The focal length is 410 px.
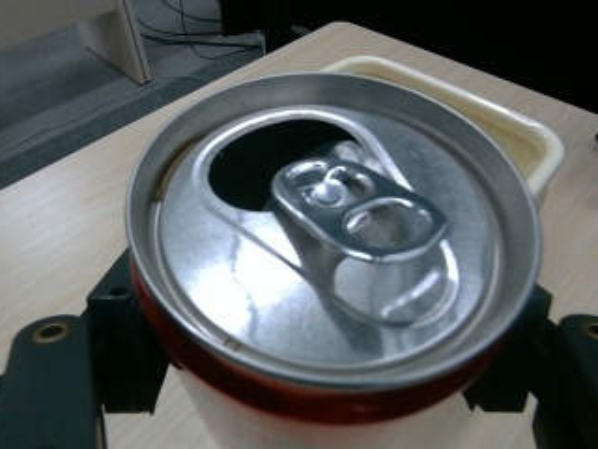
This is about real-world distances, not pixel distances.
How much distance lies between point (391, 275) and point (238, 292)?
0.091ft

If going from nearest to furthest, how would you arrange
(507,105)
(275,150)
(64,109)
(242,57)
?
(275,150) → (507,105) → (64,109) → (242,57)

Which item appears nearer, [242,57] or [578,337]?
[578,337]

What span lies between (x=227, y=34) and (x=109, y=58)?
1.915 ft

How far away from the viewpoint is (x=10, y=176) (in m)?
1.35

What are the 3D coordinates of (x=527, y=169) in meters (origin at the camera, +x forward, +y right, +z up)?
(0.251, 0.135, 0.033)

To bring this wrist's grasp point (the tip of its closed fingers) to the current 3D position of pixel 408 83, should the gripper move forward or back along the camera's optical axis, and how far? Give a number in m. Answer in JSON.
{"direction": "forward", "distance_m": 0.178}

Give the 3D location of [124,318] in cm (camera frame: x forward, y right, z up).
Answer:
(7.1, -3.2, -1.7)

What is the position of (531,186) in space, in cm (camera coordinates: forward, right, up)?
(21.9, 12.0, 2.0)

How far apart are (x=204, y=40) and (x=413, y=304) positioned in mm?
2175

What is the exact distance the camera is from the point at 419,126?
0.10 m

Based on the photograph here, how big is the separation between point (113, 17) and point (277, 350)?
1886 millimetres

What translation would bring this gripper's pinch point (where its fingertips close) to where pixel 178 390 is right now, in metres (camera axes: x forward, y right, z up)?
(0.174, -0.088, -0.113)

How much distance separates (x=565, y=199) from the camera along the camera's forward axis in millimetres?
422

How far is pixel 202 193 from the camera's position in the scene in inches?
3.31

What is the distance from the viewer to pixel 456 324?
0.238 feet

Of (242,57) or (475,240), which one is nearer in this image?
(475,240)

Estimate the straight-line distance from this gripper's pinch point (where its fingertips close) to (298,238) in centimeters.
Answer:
3.7

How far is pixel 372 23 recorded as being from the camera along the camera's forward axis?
3.989 ft

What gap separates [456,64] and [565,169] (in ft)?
0.71

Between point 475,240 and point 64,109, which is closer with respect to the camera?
point 475,240

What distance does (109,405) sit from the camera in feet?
0.24

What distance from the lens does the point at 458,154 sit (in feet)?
0.32

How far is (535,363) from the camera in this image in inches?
3.02

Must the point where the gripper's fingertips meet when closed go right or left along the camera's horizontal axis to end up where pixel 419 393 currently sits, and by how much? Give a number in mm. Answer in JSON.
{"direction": "right", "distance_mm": 18}

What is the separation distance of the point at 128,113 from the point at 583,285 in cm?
162.7

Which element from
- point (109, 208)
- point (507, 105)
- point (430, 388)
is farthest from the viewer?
point (507, 105)
